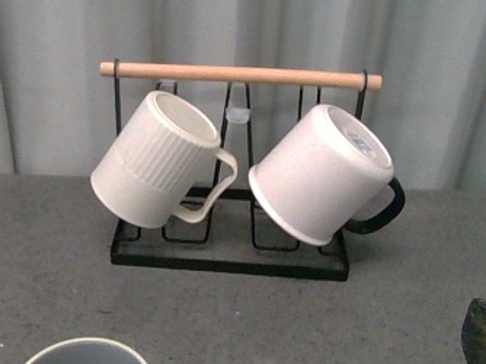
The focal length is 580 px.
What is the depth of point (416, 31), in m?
0.62
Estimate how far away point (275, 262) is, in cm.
55.9
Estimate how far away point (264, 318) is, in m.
0.50
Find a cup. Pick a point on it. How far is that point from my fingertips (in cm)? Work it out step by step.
Where the fingertips would meet: pixel (212, 314), depth ≈ 10.0 cm
Cup: pixel (329, 166), depth ≈ 45.3 cm
Ahead = object depth - fingertip depth = 45.3 - 10.0 = 35.3 cm
Right of the fingertips ≈ 11.9 cm
Down from the fingertips ≈ -3.7 cm
Total distance = sqrt(ahead^2 + right^2 + down^2) = sqrt(35.3^2 + 11.9^2 + (-3.7)^2) = 37.4 cm
